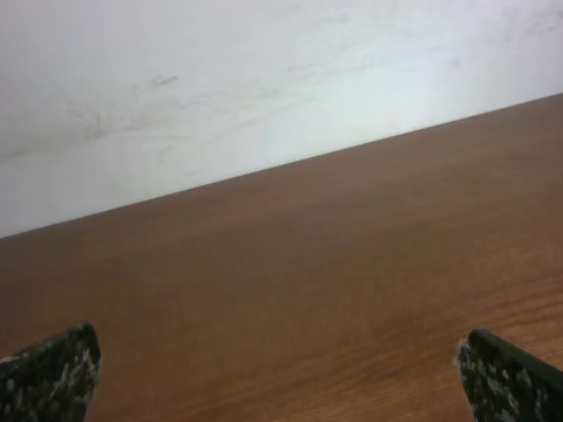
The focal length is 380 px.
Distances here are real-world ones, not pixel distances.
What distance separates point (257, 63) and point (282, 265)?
0.318 meters

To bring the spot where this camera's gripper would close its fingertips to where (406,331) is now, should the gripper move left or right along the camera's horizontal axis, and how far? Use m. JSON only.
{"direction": "right", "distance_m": 0.099}

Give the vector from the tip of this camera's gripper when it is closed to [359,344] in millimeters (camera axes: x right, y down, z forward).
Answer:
(61, 72, 205)

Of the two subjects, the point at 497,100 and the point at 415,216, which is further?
the point at 497,100

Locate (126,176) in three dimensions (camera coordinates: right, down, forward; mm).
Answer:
(-246, -55, 607)

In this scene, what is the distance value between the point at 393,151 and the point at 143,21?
40.5 cm

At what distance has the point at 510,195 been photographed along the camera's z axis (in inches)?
16.96

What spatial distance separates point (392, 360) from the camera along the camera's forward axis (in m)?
0.281

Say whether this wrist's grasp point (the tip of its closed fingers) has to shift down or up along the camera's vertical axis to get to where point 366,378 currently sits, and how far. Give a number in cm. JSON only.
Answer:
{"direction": "down", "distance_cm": 8.7}

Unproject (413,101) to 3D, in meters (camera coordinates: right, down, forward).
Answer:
(0.220, -0.182, 0.629)

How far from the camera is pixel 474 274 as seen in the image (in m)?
0.337

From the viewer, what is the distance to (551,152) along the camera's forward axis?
19.38 inches

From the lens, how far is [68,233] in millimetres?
577

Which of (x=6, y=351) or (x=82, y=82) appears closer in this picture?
(x=6, y=351)

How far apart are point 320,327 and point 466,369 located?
0.235 meters

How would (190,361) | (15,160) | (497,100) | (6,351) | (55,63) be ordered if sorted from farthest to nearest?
(497,100)
(15,160)
(55,63)
(6,351)
(190,361)

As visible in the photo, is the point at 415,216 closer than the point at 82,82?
Yes

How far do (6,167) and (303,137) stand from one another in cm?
45.2

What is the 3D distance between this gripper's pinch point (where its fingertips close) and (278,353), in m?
0.229

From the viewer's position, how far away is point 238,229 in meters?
0.490

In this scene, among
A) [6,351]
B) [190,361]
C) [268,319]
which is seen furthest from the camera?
[6,351]

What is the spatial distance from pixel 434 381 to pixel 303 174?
381 millimetres

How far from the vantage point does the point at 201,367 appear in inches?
12.33

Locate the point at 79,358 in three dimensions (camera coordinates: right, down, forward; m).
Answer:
(-0.045, 0.033, 0.085)

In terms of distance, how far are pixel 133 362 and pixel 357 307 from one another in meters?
0.201

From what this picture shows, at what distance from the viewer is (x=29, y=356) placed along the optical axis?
7.2 cm

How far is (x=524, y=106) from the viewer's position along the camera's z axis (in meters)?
0.648
